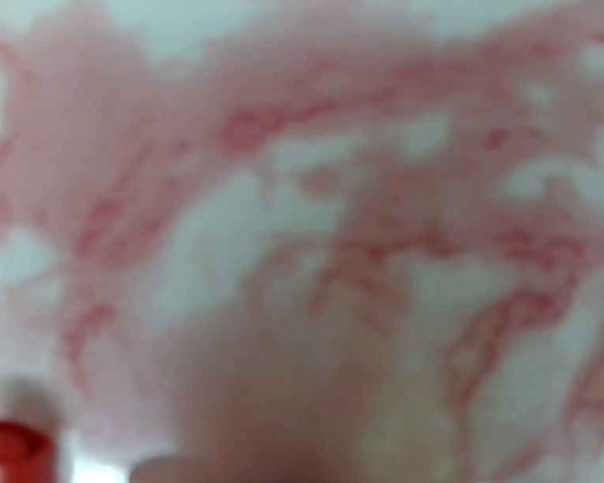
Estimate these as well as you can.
Please determine how far apart the spot at 172,40 and the spot at 200,442 are. (in meters) Number only.
0.072
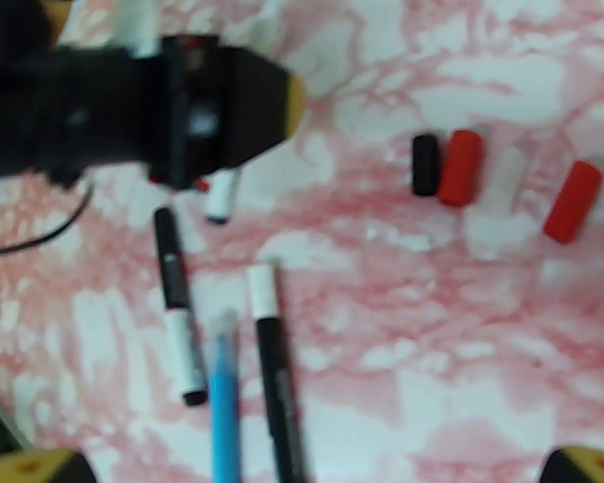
Please determine how far apart the spot at 279,115 and the spot at 114,197 are. (in meters) Number only.
0.236
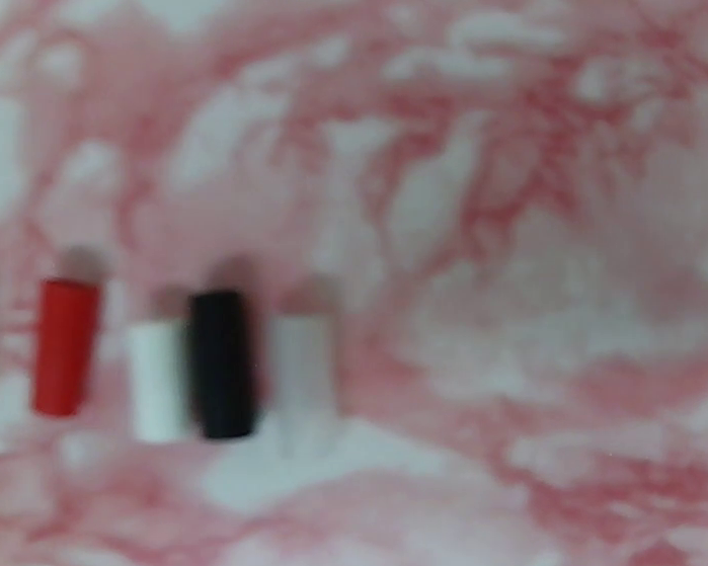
Please determine how far apart the spot at 507,400 and the spot at 44,281 are. (in meters) Number only.
0.127
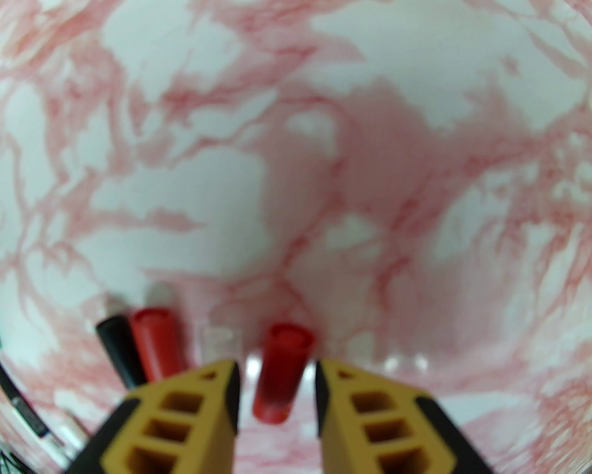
Please determine how far apart the spot at 316,126 and the spot at 221,259 are. (in meters) Number only.
0.054
